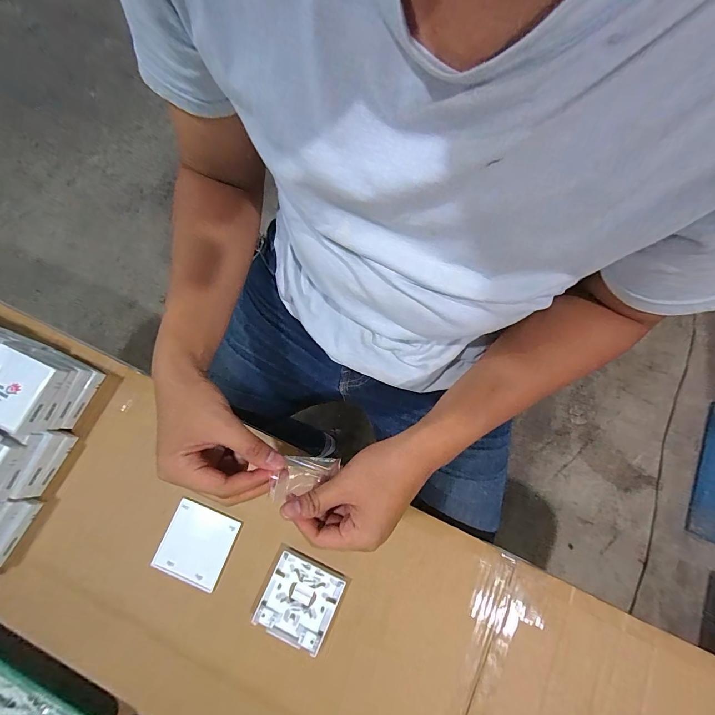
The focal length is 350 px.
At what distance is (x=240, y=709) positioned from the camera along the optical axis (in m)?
0.420

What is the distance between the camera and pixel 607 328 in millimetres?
338

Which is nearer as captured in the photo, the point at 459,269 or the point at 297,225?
the point at 459,269

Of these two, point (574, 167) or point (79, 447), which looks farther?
point (79, 447)

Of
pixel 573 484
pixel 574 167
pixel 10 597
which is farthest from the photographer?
pixel 573 484

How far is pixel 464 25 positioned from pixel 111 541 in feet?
2.047

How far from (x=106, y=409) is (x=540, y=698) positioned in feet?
2.165

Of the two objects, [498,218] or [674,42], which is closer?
[674,42]

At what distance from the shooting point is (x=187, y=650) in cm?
43.7

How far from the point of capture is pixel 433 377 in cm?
41.4

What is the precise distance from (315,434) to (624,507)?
1.023 m

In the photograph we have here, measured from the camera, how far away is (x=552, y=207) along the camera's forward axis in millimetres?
215

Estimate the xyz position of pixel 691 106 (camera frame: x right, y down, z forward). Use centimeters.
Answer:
(15.0, -11.3, 15.9)

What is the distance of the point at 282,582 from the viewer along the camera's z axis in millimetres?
440

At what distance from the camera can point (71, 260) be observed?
1.502 metres

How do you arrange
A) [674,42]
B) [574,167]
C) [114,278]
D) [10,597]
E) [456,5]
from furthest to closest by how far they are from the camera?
[114,278] → [10,597] → [574,167] → [456,5] → [674,42]

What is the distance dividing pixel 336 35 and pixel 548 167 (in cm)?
13.8

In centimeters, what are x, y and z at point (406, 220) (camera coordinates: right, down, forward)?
(3.6, -10.1, 26.2)

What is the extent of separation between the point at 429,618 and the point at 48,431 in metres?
0.539

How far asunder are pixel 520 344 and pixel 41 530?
0.629 metres

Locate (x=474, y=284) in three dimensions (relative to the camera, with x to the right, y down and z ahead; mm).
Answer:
(98, -61, 295)

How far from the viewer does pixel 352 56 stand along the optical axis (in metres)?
0.201

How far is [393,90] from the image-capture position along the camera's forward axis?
201 millimetres
